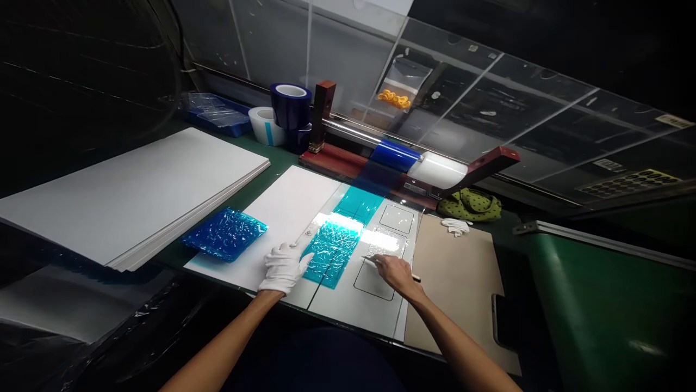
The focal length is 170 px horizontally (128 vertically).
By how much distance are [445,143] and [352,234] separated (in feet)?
1.69

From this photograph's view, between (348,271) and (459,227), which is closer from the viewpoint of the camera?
(348,271)

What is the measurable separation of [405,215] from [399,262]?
0.28m

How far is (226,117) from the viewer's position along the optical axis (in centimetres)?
62.4

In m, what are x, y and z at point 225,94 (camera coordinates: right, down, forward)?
(-0.503, -0.561, 0.704)

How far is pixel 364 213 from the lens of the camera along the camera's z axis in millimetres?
599

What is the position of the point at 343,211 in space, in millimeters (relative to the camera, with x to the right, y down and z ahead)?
(-4, 70, 586)

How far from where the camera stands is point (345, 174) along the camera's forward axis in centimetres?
61.9

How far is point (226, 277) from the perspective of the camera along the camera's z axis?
0.40 metres

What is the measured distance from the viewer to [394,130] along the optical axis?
23.82 inches

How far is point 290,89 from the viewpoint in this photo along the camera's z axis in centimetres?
50.1

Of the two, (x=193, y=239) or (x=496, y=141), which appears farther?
(x=496, y=141)

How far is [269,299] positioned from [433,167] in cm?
58.1

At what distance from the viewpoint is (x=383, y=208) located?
1.979 ft

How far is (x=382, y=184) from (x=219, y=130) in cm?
66.9

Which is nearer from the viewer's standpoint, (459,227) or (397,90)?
(397,90)

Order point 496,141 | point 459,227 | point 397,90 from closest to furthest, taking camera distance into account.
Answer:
1. point 397,90
2. point 496,141
3. point 459,227

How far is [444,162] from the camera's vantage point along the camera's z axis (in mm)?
506

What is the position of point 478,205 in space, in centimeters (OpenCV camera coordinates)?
(54.8, 5.2, 69.0)

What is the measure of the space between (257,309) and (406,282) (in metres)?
0.29

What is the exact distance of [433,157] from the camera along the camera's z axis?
50.9 centimetres

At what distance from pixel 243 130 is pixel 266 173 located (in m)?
0.28

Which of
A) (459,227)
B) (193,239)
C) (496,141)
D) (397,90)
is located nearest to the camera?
(193,239)
